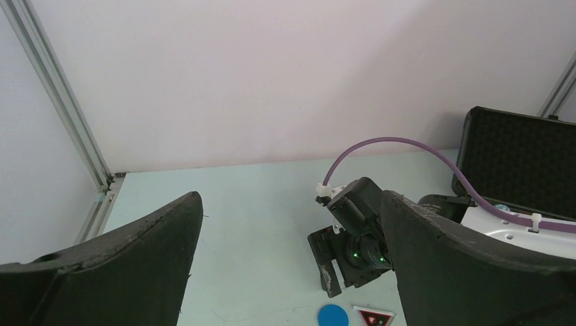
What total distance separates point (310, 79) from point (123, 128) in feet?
1.453

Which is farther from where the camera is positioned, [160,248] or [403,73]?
[403,73]

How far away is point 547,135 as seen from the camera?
0.638 m

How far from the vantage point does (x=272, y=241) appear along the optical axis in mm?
621

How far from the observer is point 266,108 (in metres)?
0.718

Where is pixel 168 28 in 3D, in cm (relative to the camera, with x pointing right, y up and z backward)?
(-22.7, 25.6, -58.3)

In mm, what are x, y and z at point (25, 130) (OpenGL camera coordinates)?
(-460, 56, -541)

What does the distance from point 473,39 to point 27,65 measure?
0.897 meters

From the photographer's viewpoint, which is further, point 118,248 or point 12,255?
point 12,255

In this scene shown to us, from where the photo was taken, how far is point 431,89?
2.433 feet

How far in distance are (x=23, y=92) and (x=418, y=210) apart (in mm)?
684

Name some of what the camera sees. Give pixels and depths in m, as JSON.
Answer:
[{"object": "case lid", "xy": [532, 160], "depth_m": 0.639}, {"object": "blue disc", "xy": [333, 319], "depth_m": 0.502}]

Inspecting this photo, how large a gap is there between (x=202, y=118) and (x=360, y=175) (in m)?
0.409

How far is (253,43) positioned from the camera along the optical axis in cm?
62.1

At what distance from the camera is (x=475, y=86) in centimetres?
75.2

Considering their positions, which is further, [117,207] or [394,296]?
[117,207]

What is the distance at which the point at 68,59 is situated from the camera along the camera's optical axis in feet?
1.964

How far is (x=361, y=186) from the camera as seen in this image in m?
0.377
